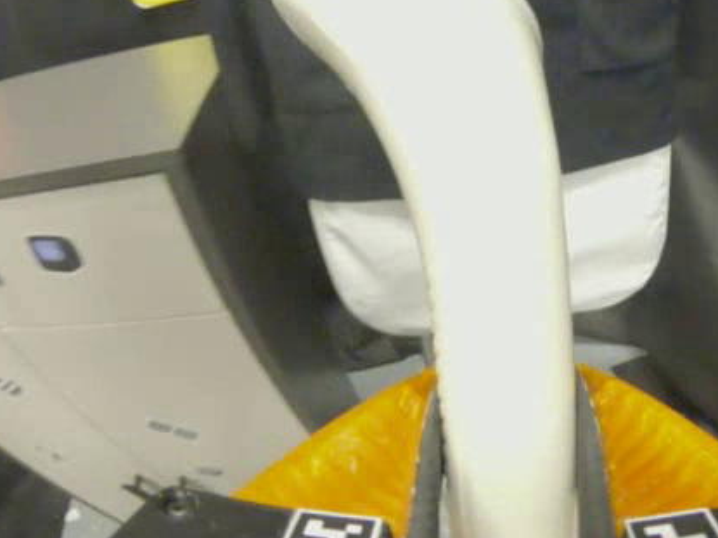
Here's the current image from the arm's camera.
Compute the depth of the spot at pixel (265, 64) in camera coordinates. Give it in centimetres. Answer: It's 38.0 cm away.
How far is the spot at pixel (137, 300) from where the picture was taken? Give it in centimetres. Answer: Roughly 41.2 cm from the viewpoint.
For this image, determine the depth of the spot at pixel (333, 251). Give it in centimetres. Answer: About 45.7 cm from the camera.
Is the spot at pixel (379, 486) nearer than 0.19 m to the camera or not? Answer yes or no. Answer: Yes.
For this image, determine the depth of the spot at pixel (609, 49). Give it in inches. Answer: I'd estimate 13.7 in.
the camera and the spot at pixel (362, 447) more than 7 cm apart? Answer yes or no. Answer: Yes.
